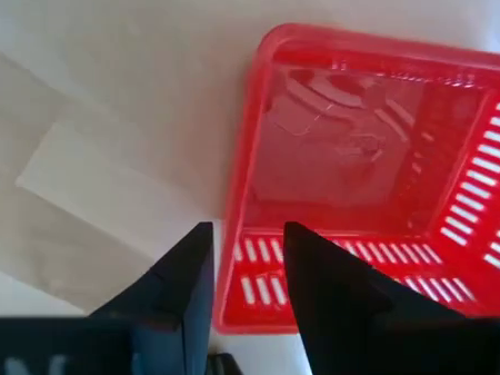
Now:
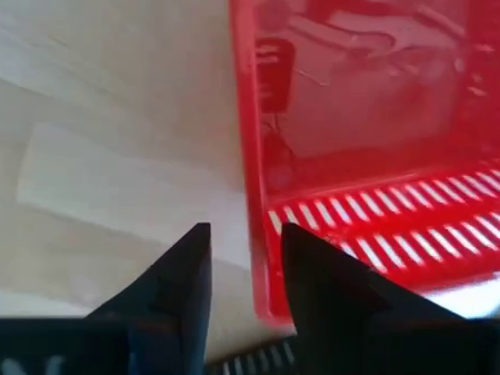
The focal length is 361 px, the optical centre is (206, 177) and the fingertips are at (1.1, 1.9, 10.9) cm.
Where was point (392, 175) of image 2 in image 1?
[337, 231]
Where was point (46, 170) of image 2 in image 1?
[49, 163]
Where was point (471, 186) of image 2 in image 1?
[395, 252]
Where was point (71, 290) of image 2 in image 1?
[39, 274]
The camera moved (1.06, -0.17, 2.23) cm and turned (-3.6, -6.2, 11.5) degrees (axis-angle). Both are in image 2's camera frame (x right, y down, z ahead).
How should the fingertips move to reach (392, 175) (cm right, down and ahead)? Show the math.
In image 1: (337, 231)
Lens distortion: small
With the camera's turn undone = (337, 231) rotated by (3.6, 6.2, -11.5) degrees = (388, 178)
Parallax in x = 388 − 392 = -4 px, too small to triangulate
Estimated depth ≈ 15.8 cm
Right of the camera = (x − centre x) × depth ÷ focal length = (392 − 206) × 15.8 ÷ 361 = 8.1 cm
Down from the camera = (y − centre y) × depth ÷ focal length = (175 − 177) × 15.8 ÷ 361 = -0.1 cm
Offset = (right, down, depth) − fingertips = (8.1, -0.1, 15.8) − (1.1, 1.9, 10.9) = (7.0, -2.0, 4.9) cm
Between the fingers? no
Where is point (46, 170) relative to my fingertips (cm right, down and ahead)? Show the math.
In image 1: (49, 163)
Lens distortion: small
With the camera's turn undone = (49, 163) rotated by (3.6, 6.2, -11.5) degrees = (91, 168)
Parallax in x = 91 − 46 = 45 px
Pixels from centre = 91 − 206 = -115 px
Depth = (focal length × move right − pixels from centre × move ahead) ÷ parallax = (361 × 1.06 − (-115) × 2.23) ÷ 45 = (382.66 − (-256.45)) ÷ 45 = 639.11 ÷ 45 = 14.2 cm
Right of the camera = (x − centre x) × depth ÷ focal length = (46 − 206) × 14.2 ÷ 361 = -6.3 cm
Down from the camera = (y − centre y) × depth ÷ focal length = (170 − 177) × 14.2 ÷ 361 = -0.3 cm
Offset = (right, down, depth) − fingertips = (-6.3, -0.3, 14.2) − (1.1, 1.9, 10.9) = (-7.4, -2.2, 3.3) cm
Between the fingers? no
